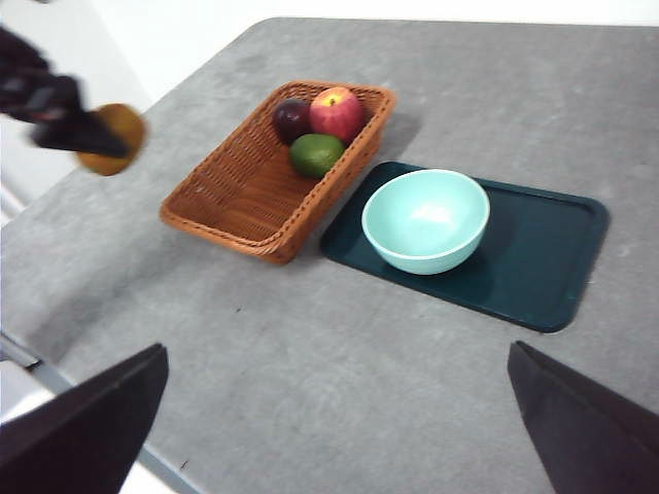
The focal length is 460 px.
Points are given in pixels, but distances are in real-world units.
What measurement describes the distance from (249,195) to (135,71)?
1.109 metres

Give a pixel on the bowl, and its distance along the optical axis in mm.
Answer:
[426,219], 495 mm

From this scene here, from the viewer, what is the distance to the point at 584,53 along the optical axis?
0.641m

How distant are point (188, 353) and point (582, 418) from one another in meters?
0.445

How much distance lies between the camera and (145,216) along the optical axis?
65.3 centimetres

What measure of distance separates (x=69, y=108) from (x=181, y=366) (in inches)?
10.23

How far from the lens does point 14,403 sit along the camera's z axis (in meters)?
0.498

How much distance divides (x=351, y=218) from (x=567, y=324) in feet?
0.827

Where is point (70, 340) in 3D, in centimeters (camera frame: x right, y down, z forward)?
(-30.6, 10.8, 53.5)

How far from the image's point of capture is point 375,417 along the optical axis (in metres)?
0.388

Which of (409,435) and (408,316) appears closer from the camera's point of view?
(409,435)

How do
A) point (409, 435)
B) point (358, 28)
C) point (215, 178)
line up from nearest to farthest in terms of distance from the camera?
point (409, 435)
point (215, 178)
point (358, 28)

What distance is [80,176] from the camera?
77.0cm

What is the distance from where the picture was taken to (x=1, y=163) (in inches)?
50.73

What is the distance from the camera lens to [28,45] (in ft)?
1.244

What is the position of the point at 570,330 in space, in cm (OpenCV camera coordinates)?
(19.7, 7.2, 39.5)

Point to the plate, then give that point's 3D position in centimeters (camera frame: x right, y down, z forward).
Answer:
[545, 256], at (19.7, 1.0, 44.4)

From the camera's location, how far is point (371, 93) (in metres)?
0.596

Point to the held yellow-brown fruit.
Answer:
[127, 120]

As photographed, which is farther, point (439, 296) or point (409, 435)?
point (439, 296)
